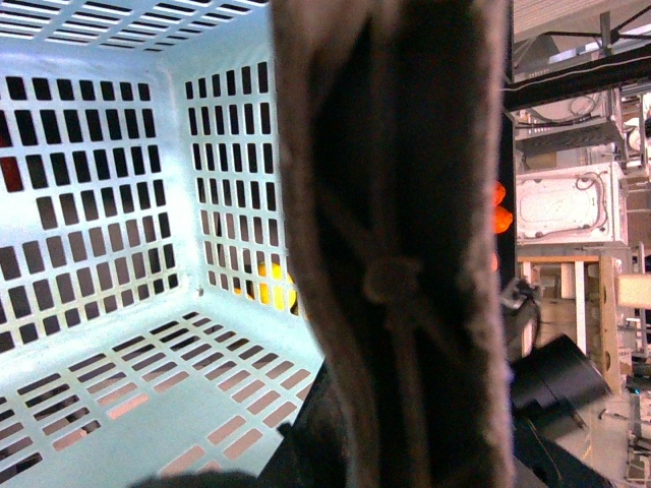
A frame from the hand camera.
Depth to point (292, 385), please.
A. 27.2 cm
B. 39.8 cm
A. 27.2 cm

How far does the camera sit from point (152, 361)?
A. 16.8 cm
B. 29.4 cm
B. 29.4 cm

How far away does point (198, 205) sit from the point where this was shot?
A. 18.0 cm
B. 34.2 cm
B. 34.2 cm

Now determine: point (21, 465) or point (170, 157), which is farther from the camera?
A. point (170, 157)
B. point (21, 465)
A. point (170, 157)

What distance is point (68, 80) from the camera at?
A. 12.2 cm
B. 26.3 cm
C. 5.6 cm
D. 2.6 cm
B. 26.3 cm

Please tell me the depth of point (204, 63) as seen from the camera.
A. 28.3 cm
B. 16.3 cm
A. 28.3 cm

